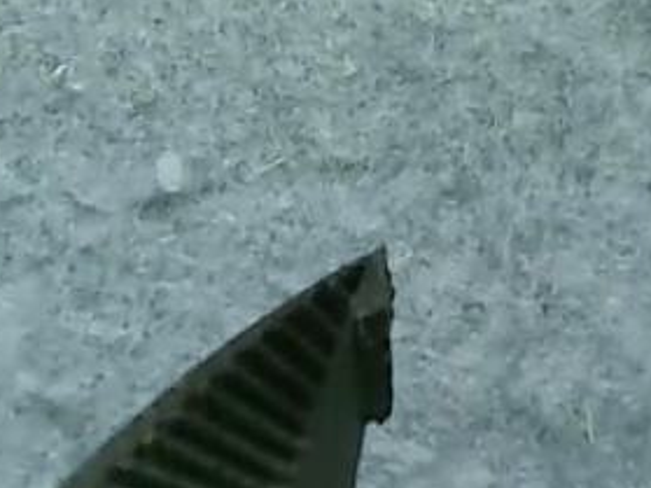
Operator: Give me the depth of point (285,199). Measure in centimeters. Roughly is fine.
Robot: 16 cm
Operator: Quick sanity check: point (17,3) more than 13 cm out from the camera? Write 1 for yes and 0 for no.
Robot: 1
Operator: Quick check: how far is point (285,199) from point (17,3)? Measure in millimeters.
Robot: 56 mm
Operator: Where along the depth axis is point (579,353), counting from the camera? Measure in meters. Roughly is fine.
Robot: 0.15 m
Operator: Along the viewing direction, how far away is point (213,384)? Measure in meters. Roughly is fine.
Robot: 0.11 m
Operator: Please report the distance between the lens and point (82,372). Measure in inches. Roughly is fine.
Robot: 7 in
